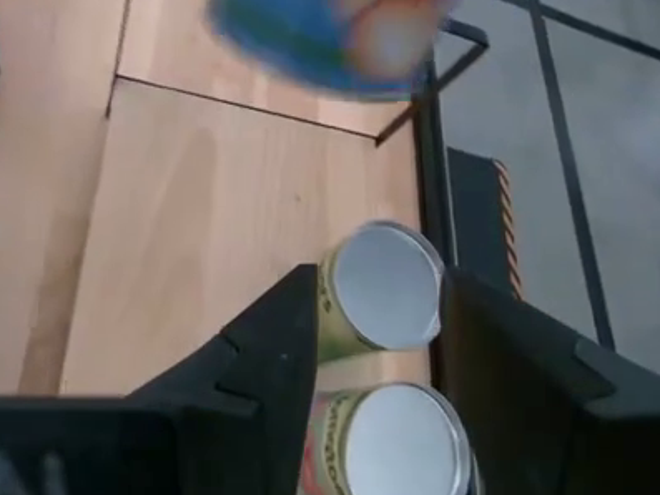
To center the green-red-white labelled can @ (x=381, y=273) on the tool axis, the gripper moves 2 cm right and 8 cm down.
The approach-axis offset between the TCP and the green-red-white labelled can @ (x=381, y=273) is 16 cm.
